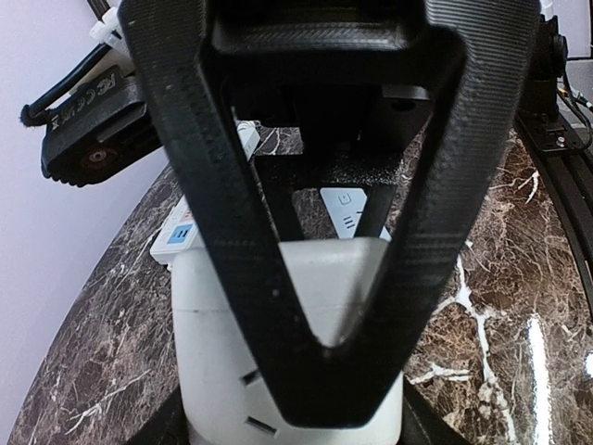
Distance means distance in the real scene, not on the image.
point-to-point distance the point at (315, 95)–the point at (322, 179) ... 0.045 m
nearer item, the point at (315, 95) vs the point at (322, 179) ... the point at (315, 95)
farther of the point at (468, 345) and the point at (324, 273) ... the point at (468, 345)
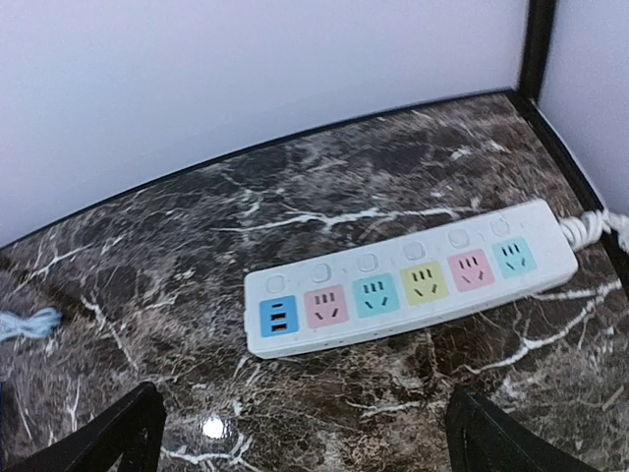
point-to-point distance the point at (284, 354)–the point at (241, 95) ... 0.319 m
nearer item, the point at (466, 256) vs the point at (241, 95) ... the point at (466, 256)
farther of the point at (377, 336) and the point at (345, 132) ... the point at (345, 132)
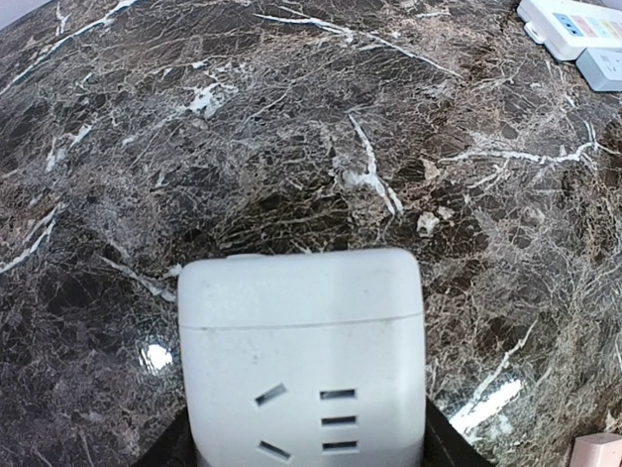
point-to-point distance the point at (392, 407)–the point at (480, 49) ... 0.300 m
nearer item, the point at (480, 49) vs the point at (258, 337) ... the point at (258, 337)
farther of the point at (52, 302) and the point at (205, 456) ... the point at (52, 302)
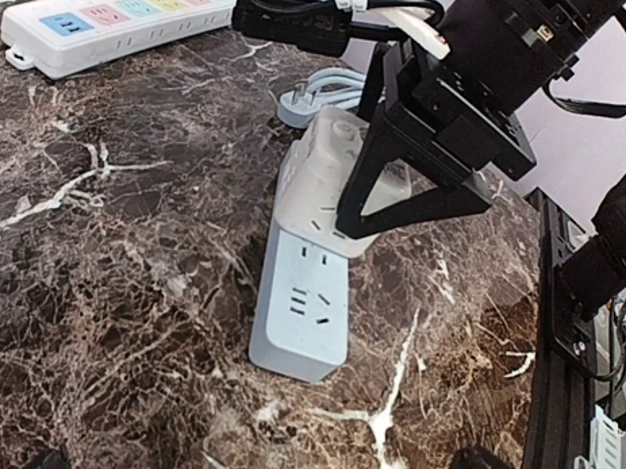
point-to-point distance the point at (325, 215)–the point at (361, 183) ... 0.033 m
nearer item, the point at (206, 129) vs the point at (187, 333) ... the point at (187, 333)
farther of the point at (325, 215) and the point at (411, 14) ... the point at (325, 215)
